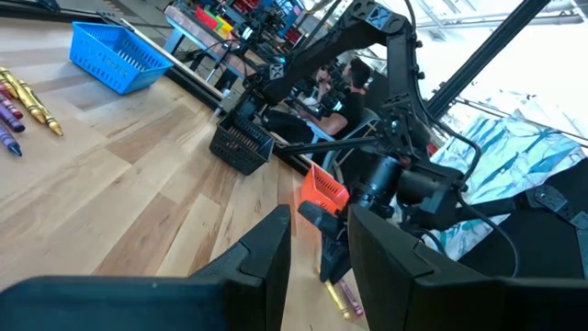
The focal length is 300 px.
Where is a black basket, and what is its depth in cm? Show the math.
Pixel: (242, 143)
Opposite edges: (217, 128), (267, 160)
Apparent size = sqrt((267 - 217)**2 + (160 - 128)**2) = 59 px
Actual size ~ 10.4 cm
Distance from the camera = focal length * actual size / apparent size = 300 * 10.4 / 59 = 52.9 cm
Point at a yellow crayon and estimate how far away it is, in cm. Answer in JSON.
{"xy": [53, 125], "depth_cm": 32.4}
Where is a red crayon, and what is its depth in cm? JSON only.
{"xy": [5, 101], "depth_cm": 30.4}
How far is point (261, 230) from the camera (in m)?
0.080
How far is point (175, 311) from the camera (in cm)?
3.4
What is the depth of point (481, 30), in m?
3.498
